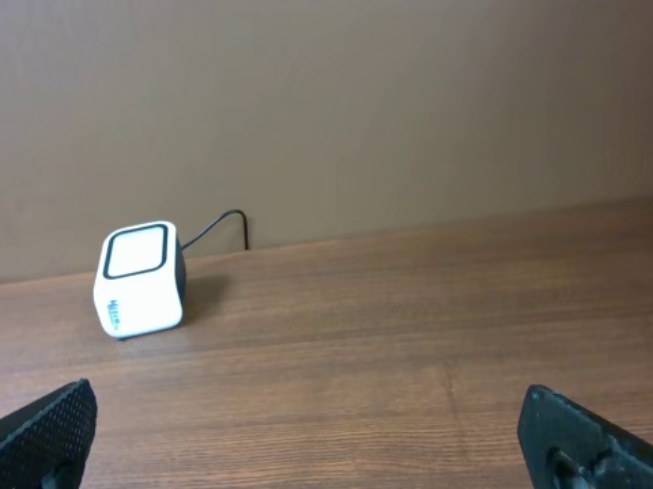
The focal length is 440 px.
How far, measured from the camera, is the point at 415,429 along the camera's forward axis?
318 millimetres

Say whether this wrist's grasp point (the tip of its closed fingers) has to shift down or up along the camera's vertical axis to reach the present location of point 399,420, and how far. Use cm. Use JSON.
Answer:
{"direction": "down", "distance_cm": 9.6}

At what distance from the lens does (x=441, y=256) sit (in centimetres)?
54.9

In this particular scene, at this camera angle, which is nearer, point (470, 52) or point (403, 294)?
point (403, 294)

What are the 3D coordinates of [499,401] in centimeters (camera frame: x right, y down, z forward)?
(12.8, 11.6, 33.1)

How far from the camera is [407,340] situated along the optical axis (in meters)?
0.412

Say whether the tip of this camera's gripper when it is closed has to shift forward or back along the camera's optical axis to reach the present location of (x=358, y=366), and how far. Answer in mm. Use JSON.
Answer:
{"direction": "forward", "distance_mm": 292}

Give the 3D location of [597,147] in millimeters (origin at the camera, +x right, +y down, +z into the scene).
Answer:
(356, -128, 591)

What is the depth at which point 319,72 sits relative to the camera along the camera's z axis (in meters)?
0.546

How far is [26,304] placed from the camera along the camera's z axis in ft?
1.938

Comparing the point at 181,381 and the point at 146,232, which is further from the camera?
the point at 146,232

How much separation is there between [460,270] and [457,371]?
0.169m

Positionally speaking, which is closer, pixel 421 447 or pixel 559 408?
pixel 559 408

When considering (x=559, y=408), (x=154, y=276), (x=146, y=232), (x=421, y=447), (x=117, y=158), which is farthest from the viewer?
(x=117, y=158)

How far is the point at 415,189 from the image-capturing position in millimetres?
615

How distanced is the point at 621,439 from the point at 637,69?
0.630 m

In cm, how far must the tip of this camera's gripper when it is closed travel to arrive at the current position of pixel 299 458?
24.3

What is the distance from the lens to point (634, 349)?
362 mm

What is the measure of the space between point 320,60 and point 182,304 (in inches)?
13.20

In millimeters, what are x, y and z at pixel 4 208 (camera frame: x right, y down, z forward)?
(-473, -53, 623)

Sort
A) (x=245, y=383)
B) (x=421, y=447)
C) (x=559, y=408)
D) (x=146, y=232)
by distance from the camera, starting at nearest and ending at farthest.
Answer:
(x=559, y=408)
(x=421, y=447)
(x=245, y=383)
(x=146, y=232)

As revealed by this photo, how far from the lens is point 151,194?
0.616 metres

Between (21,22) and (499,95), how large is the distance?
596 millimetres

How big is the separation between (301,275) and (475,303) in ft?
0.691

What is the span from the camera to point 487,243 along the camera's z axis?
0.562 meters

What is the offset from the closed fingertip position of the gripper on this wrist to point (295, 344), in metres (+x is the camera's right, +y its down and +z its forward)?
(-0.026, 0.062, 0.333)

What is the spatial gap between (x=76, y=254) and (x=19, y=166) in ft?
0.486
